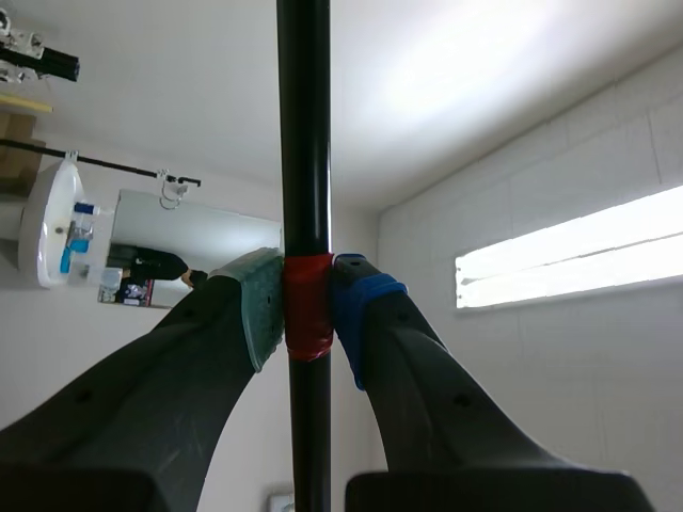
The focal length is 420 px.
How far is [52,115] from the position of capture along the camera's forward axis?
195.3 centimetres

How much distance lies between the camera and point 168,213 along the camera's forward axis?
2.354m

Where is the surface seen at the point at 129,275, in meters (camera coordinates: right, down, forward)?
(-1.164, 0.118, 2.211)

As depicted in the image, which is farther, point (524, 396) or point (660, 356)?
point (524, 396)

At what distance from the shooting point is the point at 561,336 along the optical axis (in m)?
1.576

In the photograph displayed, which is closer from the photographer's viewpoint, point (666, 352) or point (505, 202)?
point (666, 352)

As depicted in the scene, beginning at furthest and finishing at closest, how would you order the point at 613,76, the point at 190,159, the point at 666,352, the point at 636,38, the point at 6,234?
the point at 190,159, the point at 6,234, the point at 613,76, the point at 636,38, the point at 666,352

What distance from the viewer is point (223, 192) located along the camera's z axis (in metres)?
2.514

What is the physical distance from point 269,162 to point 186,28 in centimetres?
92.9

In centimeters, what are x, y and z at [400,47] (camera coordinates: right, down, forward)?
(19.2, -75.5, 151.9)

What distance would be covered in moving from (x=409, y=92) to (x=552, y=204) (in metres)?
0.753

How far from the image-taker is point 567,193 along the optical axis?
1.649 m

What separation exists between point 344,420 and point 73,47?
2.354m

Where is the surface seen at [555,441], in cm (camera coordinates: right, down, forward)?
(76.7, 69.5, 152.8)

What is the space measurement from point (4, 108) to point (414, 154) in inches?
77.94

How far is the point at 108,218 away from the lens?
2212mm

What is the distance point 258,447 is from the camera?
7.866 feet

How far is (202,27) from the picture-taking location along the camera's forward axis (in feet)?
4.760

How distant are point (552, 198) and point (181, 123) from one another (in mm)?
1711

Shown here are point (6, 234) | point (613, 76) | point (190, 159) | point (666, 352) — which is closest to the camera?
point (666, 352)

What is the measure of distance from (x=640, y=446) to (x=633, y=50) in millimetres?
1334

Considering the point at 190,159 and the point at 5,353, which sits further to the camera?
the point at 190,159

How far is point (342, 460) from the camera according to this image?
2584 millimetres
